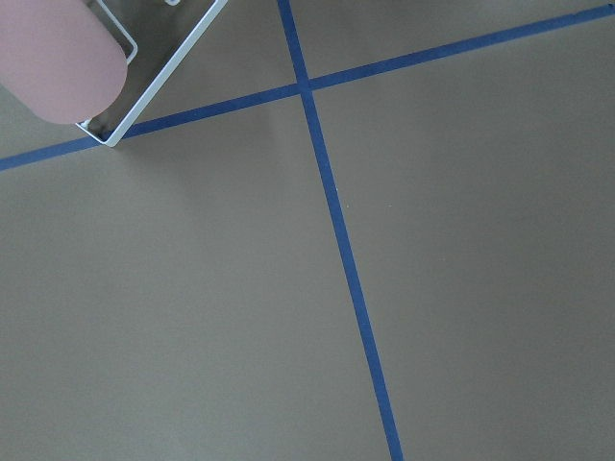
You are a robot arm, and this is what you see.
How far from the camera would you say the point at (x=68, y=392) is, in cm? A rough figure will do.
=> About 38 cm
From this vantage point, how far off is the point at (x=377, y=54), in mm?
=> About 373 mm
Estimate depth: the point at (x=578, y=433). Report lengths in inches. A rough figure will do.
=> About 15 in
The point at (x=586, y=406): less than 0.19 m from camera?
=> Nope
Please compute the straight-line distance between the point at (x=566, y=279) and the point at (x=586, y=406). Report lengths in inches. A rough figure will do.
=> About 4 in
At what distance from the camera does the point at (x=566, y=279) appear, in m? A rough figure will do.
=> About 0.37 m
